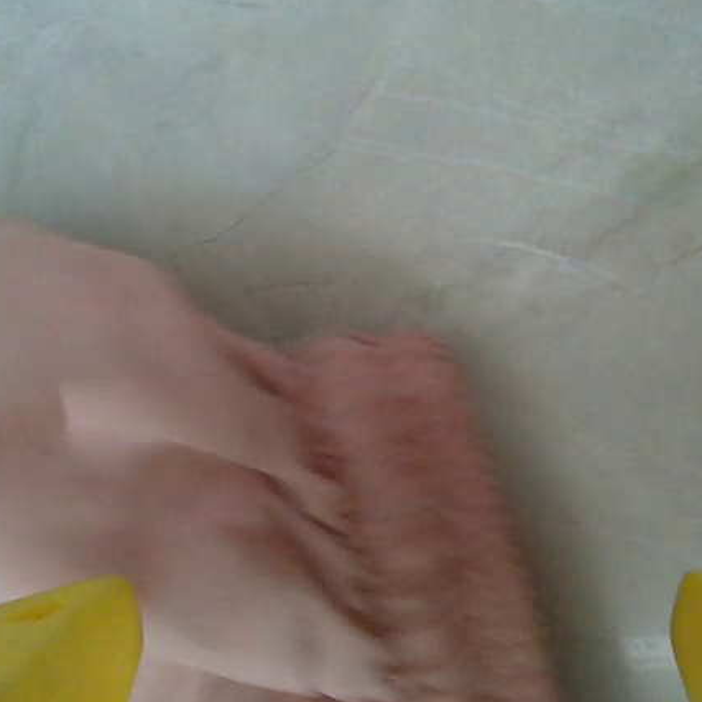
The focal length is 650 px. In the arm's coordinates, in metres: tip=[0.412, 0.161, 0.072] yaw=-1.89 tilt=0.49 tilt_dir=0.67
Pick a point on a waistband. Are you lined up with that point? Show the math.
Waistband: at (401, 462)
Spot straight below the gripper: (488, 498)
Offset right in the picture ≈ -0.016 m
Offset up in the picture ≈ 0.007 m
Picture right, in the arm's axes = (cos(yaw), sin(yaw)) = (cos(-1.89), sin(-1.89)) = (-0.314, -0.949)
Picture up, in the arm's axes = (-sin(yaw), cos(yaw)) = (0.949, -0.314)
Move = offset right × picture right + offset up × picture up = -0.016 × (-0.314, -0.949) + 0.007 × (0.949, -0.314) = (0.012, 0.013) m
New position = tip + move = (0.412, 0.161) + (0.012, 0.013) = (0.424, 0.174) m
Distance to move = √(0.012² + 0.013²) = 0.018 m
Lined up (within 0.02 m)? 0.018 < 0.02, so yes
